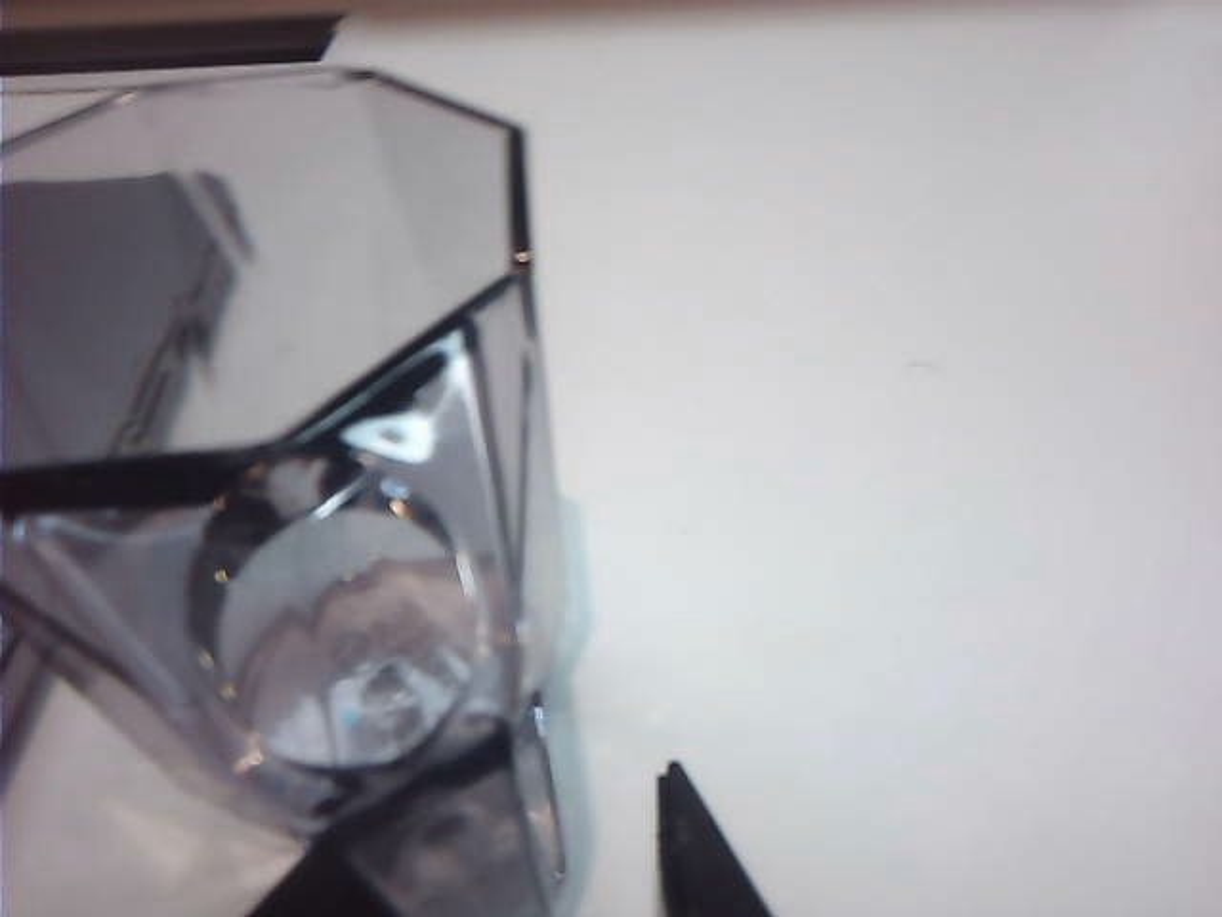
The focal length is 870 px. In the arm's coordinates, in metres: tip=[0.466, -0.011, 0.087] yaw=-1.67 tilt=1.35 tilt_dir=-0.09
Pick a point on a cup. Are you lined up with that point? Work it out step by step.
Cup: at (268, 381)
Going straight down, the gripper lands: below the picture
Offset right in the picture ≈ -0.089 m
Offset up in the picture ≈ 0.136 m
Picture right, in the arm's axes = (cos(yaw), sin(yaw)) = (cos(-1.67), sin(-1.67)) = (-0.099, -0.995)
Picture up, in the arm's axes = (-sin(yaw), cos(yaw)) = (0.995, -0.099)
Move = offset right × picture right + offset up × picture up = -0.089 × (-0.099, -0.995) + 0.136 × (0.995, -0.099) = (0.144, 0.075) m
Target = tip + move = (0.466, -0.011) + (0.144, 0.075) = (0.610, 0.064) m
Distance to move = √(0.144² + 0.075²) = 0.162 m
Lined up (within 0.02 m)? 0.162 ≥ 0.02, so no
